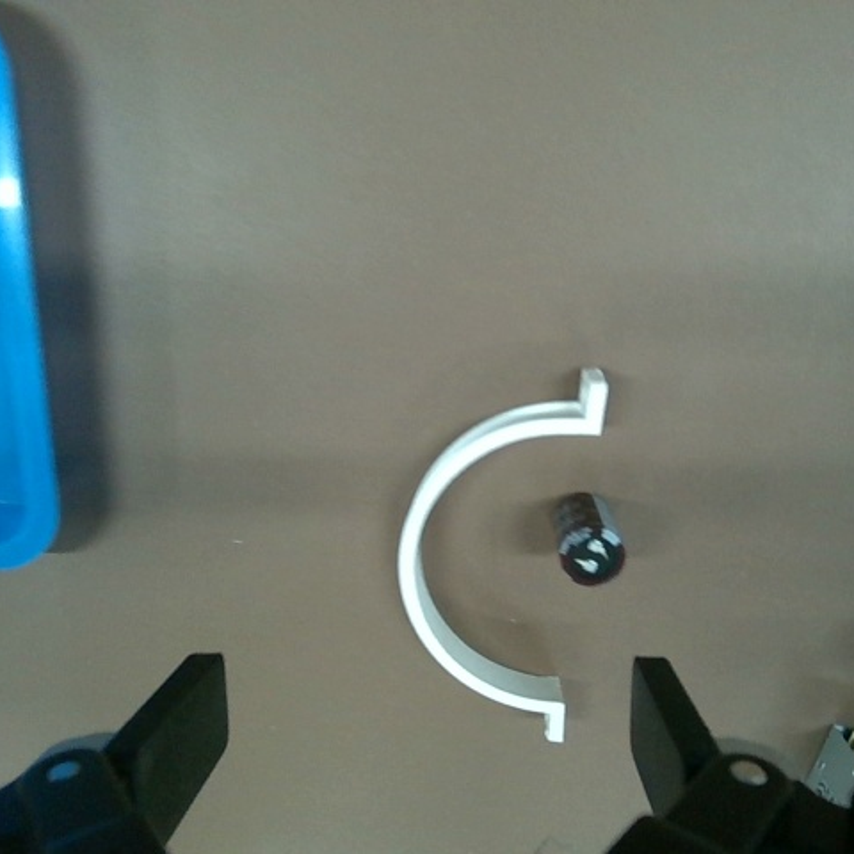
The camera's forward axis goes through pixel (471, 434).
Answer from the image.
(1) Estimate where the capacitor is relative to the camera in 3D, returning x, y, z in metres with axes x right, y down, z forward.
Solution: (0.053, 0.046, 0.309)
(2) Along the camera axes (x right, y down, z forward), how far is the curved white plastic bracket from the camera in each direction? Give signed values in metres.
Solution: (-0.029, 0.058, 0.338)
